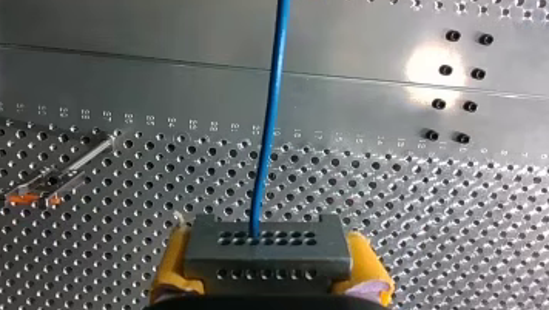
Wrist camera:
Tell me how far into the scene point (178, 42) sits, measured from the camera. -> Looks like 42.0 cm.
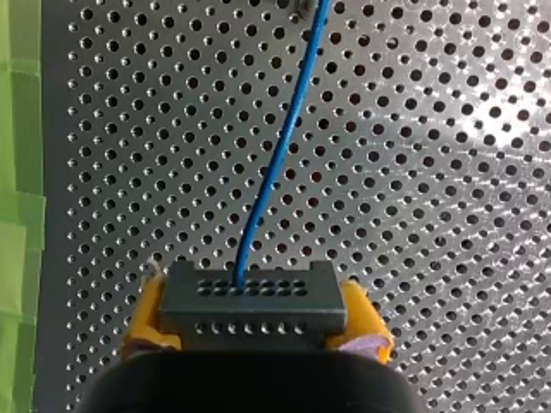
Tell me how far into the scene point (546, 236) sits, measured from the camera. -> Looks like 40.7 cm.
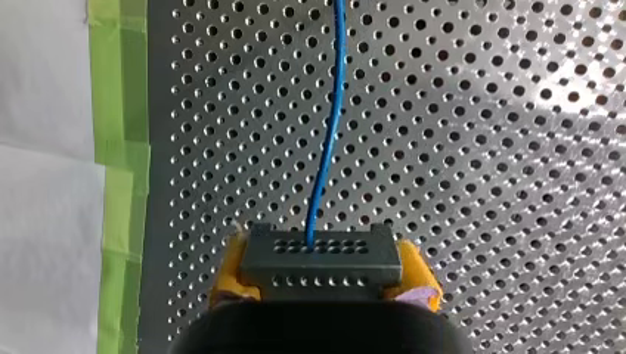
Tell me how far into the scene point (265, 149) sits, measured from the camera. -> Looks like 37.8 cm.
